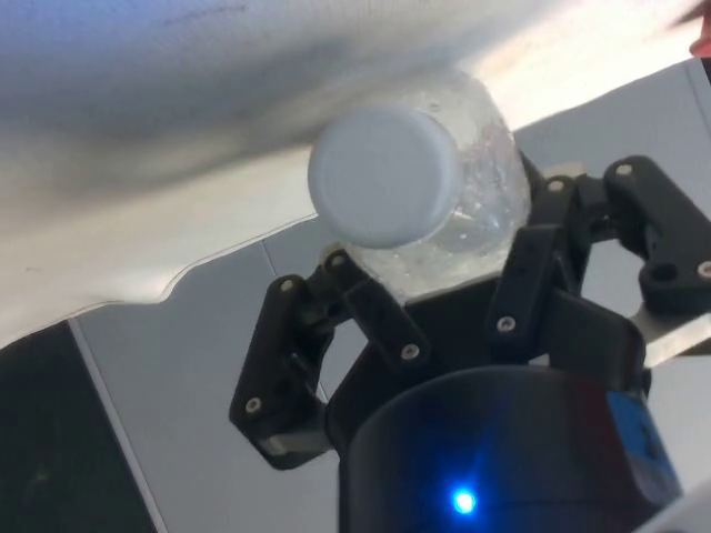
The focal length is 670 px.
The point at (176, 446) is how far from the camera? Reply in plain English.
It's about 1.25m away.
Tell me the distance from the viewpoint to the point at (66, 353). Reply in plain English.
The point at (66, 353) sits about 1.20m away.
Camera-wise, the point at (117, 354) or the point at (36, 230), which is closer? Reply in plain English.
The point at (36, 230) is nearer.
